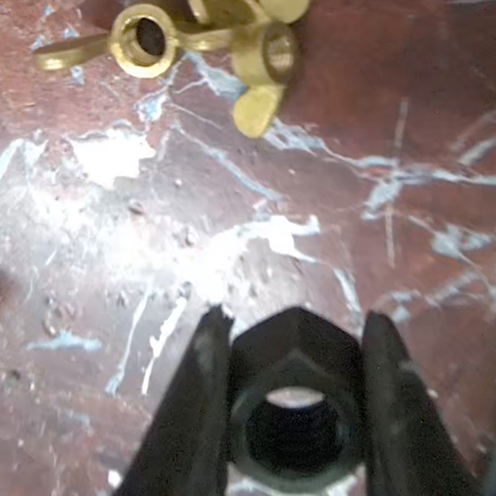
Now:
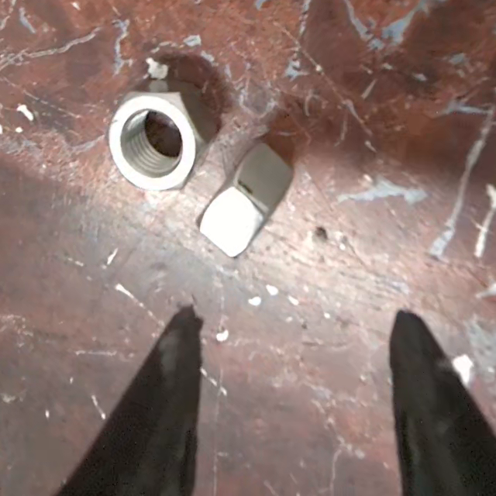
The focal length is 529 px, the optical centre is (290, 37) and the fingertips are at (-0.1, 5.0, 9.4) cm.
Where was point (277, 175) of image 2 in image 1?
out of view
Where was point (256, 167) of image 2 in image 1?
out of view
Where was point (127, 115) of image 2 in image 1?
out of view
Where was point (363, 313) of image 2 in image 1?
[52, 441]
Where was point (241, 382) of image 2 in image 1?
out of view
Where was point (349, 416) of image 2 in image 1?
out of view
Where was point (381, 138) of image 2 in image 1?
[63, 298]
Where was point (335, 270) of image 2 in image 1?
[26, 406]
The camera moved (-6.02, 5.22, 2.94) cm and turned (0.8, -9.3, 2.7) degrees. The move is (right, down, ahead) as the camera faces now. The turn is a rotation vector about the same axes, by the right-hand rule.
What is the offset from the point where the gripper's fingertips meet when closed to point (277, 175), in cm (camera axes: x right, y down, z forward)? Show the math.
In image 1: out of view, so can't triangulate
Depth by eye ≈ 12.3 cm
Right of the camera ≈ -0.3 cm
Down from the camera ≈ 3.0 cm
Offset = (right, down, depth) − fingertips = (-0.3, 3.0, 12.3) − (-0.1, 5.0, 9.4) = (-0.2, -2.0, 2.9) cm
Between the fingers? no
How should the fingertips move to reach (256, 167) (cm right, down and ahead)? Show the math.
In image 1: out of view, so can't triangulate
Depth by eye ≈ 12.0 cm
Right of the camera ≈ -0.8 cm
Down from the camera ≈ 2.8 cm
Offset = (right, down, depth) − fingertips = (-0.8, 2.8, 12.0) − (-0.1, 5.0, 9.4) = (-0.7, -2.2, 2.6) cm
Between the fingers? no
